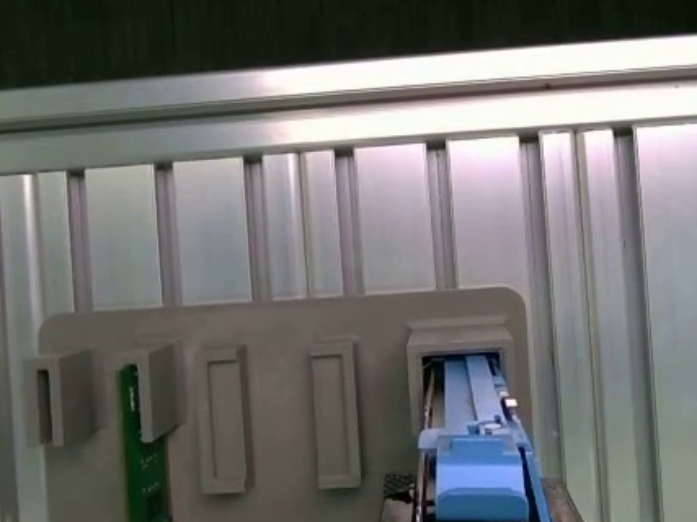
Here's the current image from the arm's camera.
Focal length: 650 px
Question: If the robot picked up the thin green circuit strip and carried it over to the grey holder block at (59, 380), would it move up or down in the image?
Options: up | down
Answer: up

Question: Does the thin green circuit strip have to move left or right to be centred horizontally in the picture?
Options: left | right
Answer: right

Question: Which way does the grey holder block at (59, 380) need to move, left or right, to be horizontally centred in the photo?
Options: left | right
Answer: right

